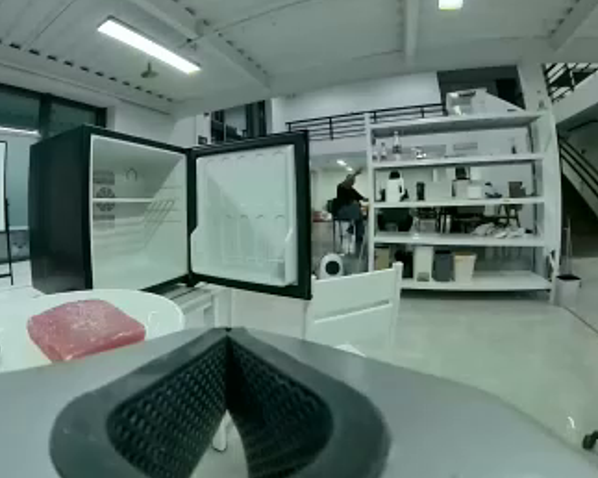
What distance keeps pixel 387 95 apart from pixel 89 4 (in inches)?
155.50

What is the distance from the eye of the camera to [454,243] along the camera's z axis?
2777 mm

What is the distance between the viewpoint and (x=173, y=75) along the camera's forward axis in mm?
3210

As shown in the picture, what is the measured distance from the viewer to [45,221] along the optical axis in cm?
58.3

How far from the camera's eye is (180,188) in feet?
2.922

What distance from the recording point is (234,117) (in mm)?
4531

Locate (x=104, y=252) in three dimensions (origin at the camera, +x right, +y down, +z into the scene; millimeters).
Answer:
(-635, 65, 790)

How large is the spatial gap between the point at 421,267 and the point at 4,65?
535.4 cm

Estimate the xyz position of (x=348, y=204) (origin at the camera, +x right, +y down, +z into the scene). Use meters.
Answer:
(0.729, -0.484, 4.113)

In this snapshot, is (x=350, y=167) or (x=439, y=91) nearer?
(x=439, y=91)

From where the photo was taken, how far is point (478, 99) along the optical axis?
2706 millimetres

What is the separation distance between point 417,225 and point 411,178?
64.9cm

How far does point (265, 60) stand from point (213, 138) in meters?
1.799

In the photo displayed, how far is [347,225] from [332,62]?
7.602 ft

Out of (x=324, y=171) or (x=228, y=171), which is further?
(x=324, y=171)

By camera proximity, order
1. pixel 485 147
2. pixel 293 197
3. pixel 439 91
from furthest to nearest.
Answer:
pixel 439 91 > pixel 485 147 > pixel 293 197

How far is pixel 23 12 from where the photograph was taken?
4.087 ft

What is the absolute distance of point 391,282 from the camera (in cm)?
96.7

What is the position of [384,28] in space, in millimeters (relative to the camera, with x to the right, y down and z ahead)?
(1057, -2247, 2622)

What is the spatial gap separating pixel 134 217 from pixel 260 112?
4070mm

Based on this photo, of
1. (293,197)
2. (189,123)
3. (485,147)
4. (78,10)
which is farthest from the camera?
(189,123)

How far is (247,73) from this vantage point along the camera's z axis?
3165mm

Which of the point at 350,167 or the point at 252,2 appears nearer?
the point at 252,2
